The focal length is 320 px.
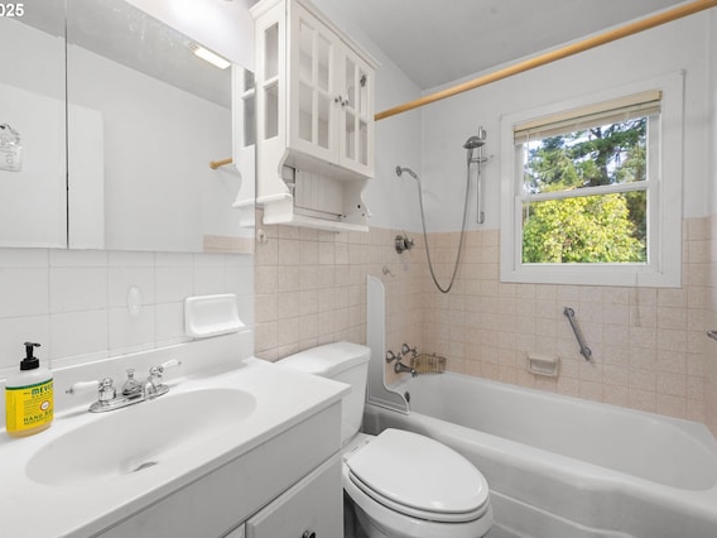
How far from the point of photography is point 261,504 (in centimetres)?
70

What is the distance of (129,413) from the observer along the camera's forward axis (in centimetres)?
82

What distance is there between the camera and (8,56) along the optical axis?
2.49 ft

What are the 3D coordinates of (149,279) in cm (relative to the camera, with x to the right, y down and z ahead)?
(-62, 3, 98)

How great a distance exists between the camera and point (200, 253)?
1.09 meters

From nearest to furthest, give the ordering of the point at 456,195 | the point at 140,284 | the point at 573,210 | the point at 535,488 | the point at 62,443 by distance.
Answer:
the point at 62,443, the point at 140,284, the point at 535,488, the point at 573,210, the point at 456,195

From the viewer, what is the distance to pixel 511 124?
1986 millimetres

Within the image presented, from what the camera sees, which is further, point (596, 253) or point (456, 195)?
point (456, 195)

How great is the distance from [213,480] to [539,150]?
7.42ft

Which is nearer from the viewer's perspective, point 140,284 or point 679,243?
point 140,284

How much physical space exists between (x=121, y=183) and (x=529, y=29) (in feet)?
6.73

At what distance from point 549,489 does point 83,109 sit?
75.2 inches

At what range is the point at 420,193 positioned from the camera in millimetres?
2279

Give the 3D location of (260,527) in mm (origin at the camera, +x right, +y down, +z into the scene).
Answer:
(-202, 537, 678)

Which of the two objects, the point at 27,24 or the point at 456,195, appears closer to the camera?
the point at 27,24

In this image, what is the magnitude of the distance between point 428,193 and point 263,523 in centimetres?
210

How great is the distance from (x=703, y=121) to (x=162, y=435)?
2.53 metres

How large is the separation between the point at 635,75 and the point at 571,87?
289 millimetres

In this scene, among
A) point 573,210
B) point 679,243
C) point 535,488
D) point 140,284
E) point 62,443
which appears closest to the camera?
point 62,443

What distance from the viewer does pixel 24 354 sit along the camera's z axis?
791mm

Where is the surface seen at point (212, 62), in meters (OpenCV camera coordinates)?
(-0.50, -0.72, 1.14)

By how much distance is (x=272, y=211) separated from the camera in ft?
4.08

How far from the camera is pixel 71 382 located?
83 cm
